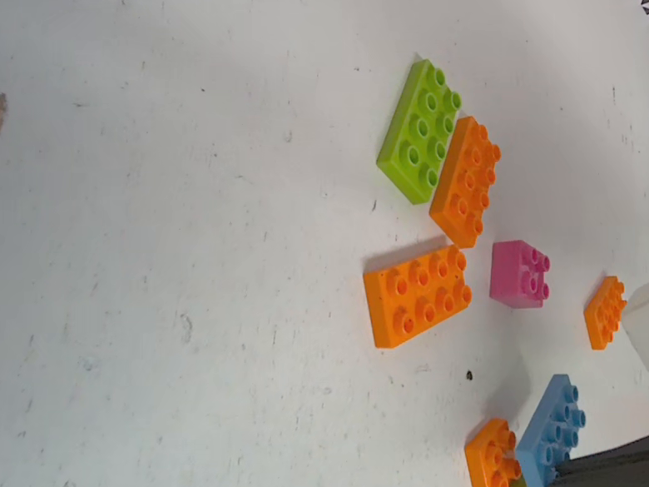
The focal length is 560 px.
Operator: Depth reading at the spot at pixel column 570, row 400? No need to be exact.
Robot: 13 inches
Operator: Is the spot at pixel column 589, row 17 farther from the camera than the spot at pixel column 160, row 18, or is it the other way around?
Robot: the spot at pixel column 589, row 17
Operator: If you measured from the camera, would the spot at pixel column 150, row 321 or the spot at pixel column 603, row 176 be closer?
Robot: the spot at pixel column 150, row 321
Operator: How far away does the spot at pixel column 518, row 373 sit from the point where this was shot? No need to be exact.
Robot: 13 inches
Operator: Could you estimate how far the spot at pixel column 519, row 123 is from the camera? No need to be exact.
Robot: 14 inches
